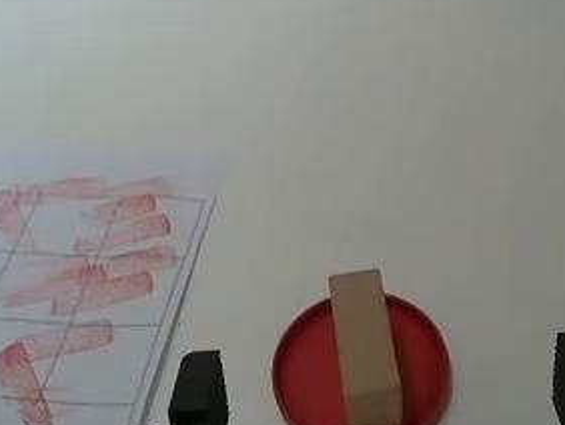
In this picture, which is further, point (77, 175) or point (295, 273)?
point (77, 175)

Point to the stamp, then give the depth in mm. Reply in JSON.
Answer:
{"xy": [365, 349], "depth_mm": 254}

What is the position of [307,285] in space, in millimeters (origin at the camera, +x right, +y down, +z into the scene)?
(11, 29, 319)

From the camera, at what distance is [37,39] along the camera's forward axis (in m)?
0.427

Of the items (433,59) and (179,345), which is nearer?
(179,345)

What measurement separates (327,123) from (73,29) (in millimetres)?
156

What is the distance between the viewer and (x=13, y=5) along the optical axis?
1.466ft

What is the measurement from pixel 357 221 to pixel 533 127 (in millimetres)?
93

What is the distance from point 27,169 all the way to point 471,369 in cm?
22.1

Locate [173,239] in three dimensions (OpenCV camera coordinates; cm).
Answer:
(-4.5, 1.1, 34.2)

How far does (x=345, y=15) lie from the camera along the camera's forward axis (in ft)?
1.325

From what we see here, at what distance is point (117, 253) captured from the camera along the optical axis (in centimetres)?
34.1

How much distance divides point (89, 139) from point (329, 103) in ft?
0.376

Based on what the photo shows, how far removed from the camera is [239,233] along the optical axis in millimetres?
338

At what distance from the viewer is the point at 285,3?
16.37 inches

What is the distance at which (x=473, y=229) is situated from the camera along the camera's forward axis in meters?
0.321

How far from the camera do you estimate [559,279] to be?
0.990ft

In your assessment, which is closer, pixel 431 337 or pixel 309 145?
pixel 431 337
